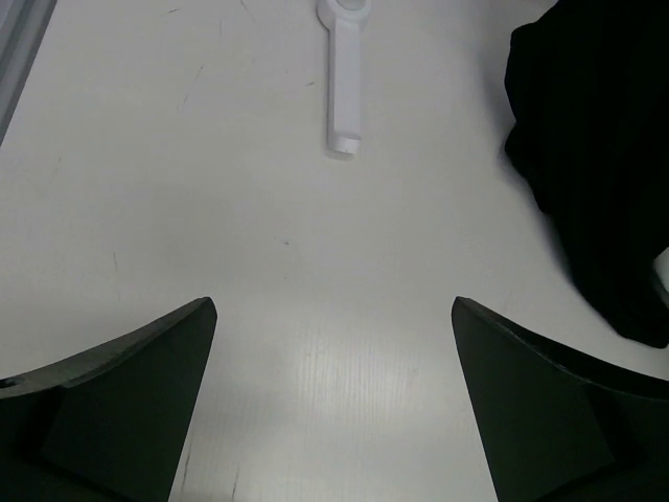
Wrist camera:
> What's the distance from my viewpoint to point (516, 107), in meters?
0.456
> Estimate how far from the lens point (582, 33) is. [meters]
0.378
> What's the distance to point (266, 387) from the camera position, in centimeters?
35.8
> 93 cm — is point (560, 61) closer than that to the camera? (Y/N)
Y
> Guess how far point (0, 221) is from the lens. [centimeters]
34.1
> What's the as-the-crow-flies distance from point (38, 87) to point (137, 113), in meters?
0.088
